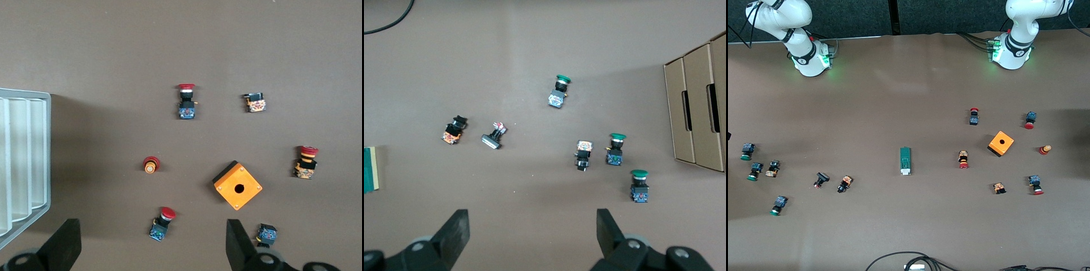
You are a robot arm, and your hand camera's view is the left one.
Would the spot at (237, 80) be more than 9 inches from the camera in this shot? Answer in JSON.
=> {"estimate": true}
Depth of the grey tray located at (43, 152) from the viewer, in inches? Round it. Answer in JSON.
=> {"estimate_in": 22}
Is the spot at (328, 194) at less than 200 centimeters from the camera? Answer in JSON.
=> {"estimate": true}
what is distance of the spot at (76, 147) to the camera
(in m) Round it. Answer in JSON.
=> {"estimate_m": 0.58}
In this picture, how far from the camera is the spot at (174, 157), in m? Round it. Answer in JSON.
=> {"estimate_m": 0.60}
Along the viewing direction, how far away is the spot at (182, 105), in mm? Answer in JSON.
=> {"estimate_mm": 554}
